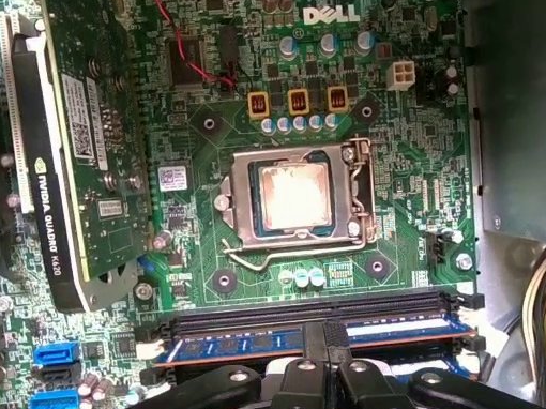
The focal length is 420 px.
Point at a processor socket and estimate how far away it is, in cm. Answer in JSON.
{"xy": [306, 197], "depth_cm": 19.9}
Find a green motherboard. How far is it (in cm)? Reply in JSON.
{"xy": [259, 147], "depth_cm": 20.0}
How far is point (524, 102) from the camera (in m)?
0.174
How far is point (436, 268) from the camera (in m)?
0.210
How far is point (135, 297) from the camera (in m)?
0.204
